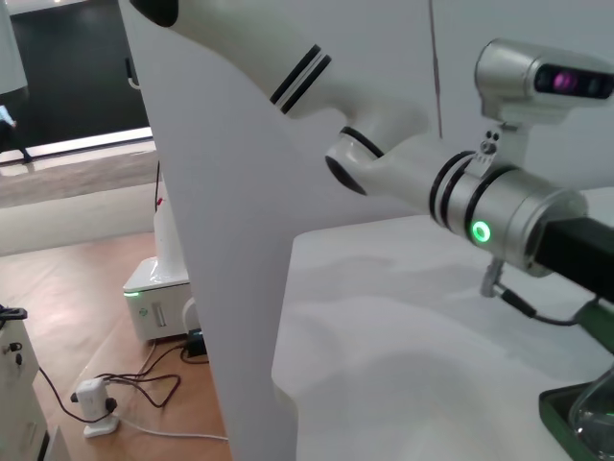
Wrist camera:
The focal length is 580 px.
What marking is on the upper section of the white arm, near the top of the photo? Two parallel black stripes
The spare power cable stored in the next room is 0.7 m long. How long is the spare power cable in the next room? The spare power cable is 0.7 m long.
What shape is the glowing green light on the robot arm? A ring
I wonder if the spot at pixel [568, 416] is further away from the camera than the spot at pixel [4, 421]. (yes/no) No.
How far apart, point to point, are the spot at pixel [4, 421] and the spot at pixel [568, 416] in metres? ~1.16 meters.
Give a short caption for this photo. White robot arm beside a white table
